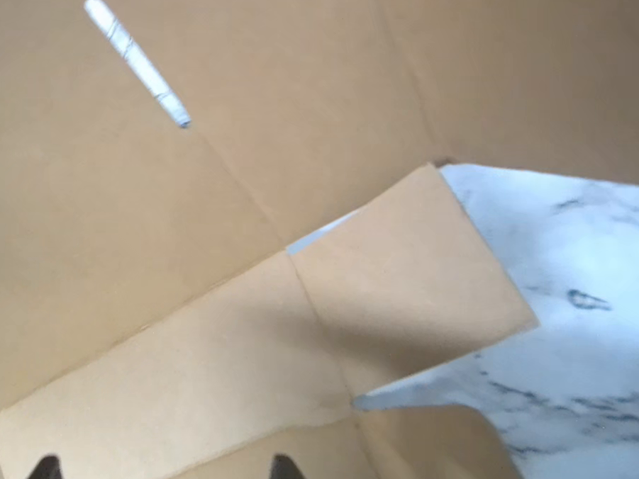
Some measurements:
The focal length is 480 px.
line length the inner panel located at 169,364 to the surface at 126,477: 4.2 centimeters
the inner panel located at 169,364 camera distance: 16.7 centimeters
far object the surface at 425,77 vs the surface at 126,477: The surface at 126,477
the surface at 77,177 compared to the surface at 614,351, nearer: The surface at 77,177
camera range to the surface at 132,40: 9.6 centimeters
viewer distance to the surface at 421,446: 15.0 centimeters
Euclidean distance the surface at 614,351 to the surface at 421,446: 5.2 centimeters
depth at the surface at 376,150: 14.9 centimeters
